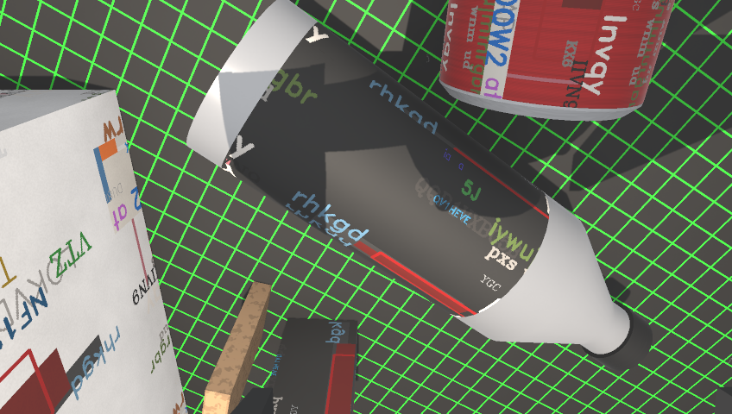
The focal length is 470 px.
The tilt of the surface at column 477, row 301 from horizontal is 18°.
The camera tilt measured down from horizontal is 65°.
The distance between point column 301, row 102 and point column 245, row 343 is 12cm.
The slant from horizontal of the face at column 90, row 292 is 90°.
